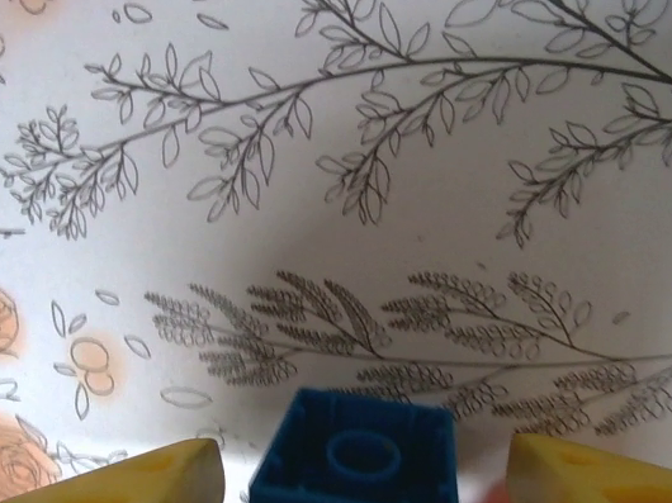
Q1. Depth estimate for the spot at (468, 431), please.
A1. 98 millimetres

Q2. Quick sanity check: the blue brick @ (356, 473) more than 100 millimetres out from the camera? (yes/no)
A2. no

Q3. how far is it the blue brick @ (356, 473) to the spot at (618, 232)
A3. 61 millimetres

Q4. For this image, is the spot at (46, 166) less than 50 millimetres away from the camera? (yes/no)
A4. no

Q5. Depth to the spot at (618, 232), please.
A5. 85 millimetres

